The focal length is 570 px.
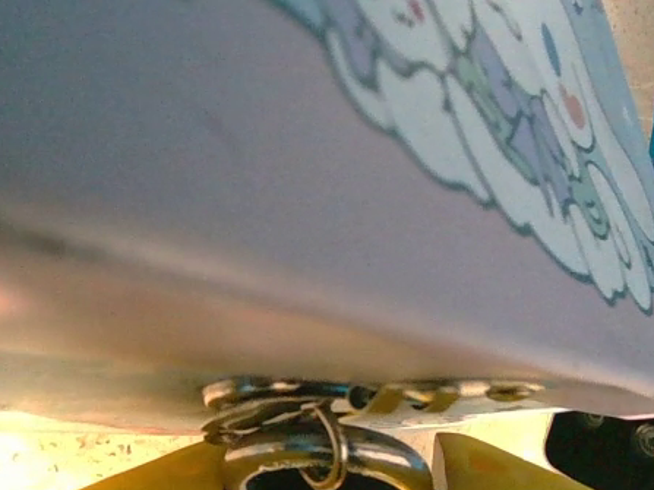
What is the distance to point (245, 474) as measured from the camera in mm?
73

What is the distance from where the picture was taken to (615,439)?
0.507ft

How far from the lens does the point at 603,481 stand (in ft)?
0.504

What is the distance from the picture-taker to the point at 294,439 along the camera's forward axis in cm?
7.0

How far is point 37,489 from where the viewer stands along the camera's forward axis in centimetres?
13.4

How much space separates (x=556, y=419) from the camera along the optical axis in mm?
166

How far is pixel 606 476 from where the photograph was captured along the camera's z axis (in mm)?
153

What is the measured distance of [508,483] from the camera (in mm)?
72
